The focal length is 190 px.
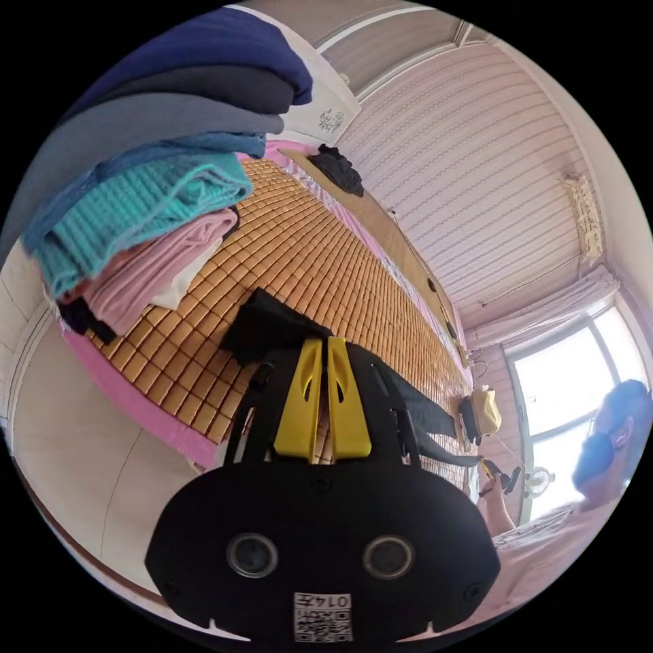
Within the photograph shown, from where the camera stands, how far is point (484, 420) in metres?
0.799

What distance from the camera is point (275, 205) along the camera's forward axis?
517mm

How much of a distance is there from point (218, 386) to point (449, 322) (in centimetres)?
178.4

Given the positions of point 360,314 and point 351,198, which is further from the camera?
point 351,198

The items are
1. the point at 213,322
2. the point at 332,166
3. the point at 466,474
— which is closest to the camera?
the point at 213,322

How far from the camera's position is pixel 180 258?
0.215m

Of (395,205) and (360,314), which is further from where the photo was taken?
(395,205)

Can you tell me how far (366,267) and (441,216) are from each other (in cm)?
148.7

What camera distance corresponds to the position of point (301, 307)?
0.430 m

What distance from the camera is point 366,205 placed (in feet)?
4.012

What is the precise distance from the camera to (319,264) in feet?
1.777

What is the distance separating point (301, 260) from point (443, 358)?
39.53 inches

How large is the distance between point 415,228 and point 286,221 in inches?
66.34

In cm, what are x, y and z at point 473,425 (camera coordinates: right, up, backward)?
(84.8, -53.8, -84.5)

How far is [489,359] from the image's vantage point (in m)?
1.861

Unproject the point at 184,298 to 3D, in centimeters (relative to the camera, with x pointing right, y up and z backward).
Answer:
(-24.1, 5.8, -26.5)

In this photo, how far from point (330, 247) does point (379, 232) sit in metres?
0.678

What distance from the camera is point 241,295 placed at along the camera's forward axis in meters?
0.341

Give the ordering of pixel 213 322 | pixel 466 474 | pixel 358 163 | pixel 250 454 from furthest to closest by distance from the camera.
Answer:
pixel 358 163, pixel 466 474, pixel 213 322, pixel 250 454

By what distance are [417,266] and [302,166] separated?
114.0 centimetres

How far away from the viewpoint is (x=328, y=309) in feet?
1.614

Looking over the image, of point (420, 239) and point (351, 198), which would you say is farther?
point (420, 239)

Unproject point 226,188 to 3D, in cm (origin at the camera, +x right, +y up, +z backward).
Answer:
(-11.8, 16.9, -16.7)
